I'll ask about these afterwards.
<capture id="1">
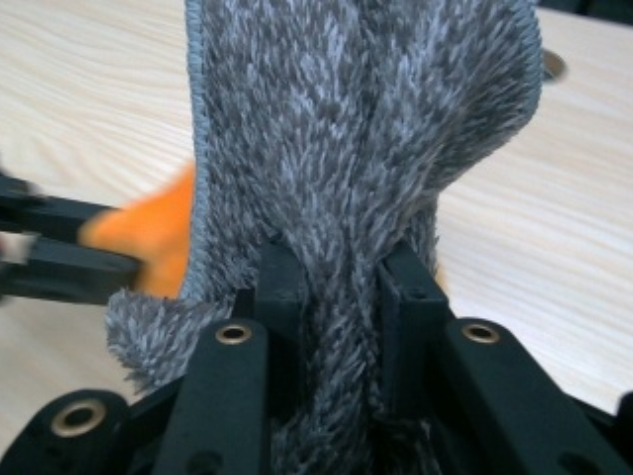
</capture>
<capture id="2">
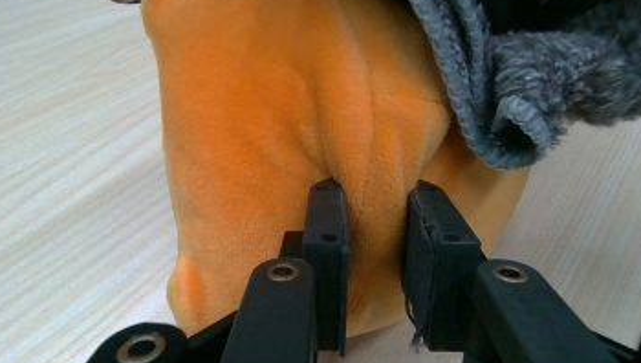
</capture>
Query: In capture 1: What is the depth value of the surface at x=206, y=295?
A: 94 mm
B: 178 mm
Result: A
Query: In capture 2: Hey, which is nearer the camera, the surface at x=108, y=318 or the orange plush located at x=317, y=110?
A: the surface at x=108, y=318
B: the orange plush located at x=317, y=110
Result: B
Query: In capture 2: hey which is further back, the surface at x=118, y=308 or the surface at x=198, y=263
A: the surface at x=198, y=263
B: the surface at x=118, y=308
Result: B
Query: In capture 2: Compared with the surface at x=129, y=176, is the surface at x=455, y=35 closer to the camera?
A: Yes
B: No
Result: A
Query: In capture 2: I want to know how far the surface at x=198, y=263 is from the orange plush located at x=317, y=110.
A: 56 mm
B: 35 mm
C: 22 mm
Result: A
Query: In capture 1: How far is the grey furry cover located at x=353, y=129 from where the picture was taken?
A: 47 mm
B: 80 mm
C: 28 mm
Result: B
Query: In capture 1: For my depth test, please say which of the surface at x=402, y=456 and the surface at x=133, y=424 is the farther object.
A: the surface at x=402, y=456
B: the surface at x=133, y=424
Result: A
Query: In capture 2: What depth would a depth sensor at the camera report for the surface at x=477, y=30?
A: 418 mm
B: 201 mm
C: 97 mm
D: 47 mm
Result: C
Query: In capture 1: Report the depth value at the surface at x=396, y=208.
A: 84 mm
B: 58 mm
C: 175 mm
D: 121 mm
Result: A
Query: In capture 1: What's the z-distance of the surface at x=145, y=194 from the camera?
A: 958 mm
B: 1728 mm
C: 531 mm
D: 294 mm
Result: D
